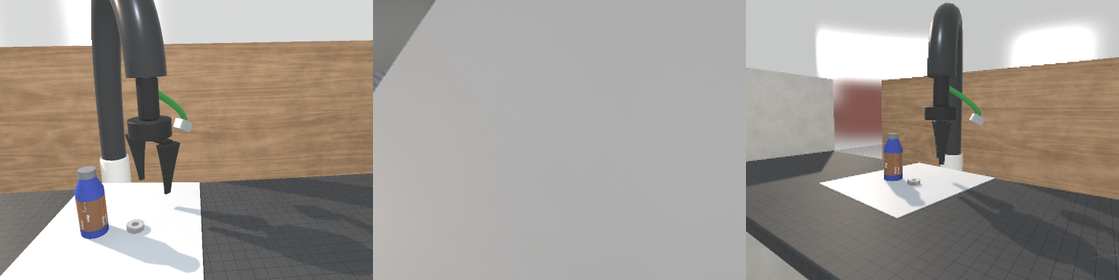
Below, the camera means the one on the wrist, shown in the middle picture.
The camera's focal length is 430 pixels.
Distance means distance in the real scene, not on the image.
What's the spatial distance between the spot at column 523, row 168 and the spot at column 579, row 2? 5.9 cm.
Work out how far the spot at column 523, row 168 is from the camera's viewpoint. 16.6 cm.
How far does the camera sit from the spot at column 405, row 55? 16.4 cm.
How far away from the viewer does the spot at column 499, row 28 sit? 15.4 cm.
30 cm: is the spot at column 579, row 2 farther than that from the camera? No.
